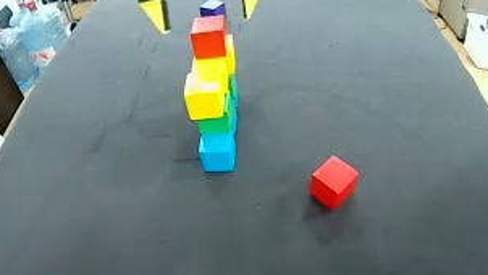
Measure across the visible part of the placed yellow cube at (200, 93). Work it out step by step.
Real span ≈ 3.5 cm
Edges: (185, 93), (225, 93)
Span in pixels = 225 - 185 = 40 px
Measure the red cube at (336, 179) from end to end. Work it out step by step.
Real span ≈ 4.2 cm
Edges: (317, 199), (350, 166)
Span in pixels = √((350 - 317)² + (199 - 166)²) = 47 px
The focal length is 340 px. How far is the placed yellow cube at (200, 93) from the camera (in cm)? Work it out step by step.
Depth = focal length × real span / span in pixels = 340 × 3.5 / 40 = 29.8 cm
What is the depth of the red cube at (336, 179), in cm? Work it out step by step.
Depth = focal length × real span / span in pixels = 340 × 4.2 / 47 = 30.4 cm
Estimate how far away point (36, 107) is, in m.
0.42
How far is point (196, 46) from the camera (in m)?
0.29
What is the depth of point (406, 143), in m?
0.35
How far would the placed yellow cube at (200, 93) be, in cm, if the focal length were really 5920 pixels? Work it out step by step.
Depth = focal length × real span / span in pixels = 5920 × 3.5 / 40 = 518.0 cm
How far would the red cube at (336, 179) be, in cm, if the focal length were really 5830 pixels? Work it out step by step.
Depth = focal length × real span / span in pixels = 5830 × 4.2 / 47 = 521.0 cm
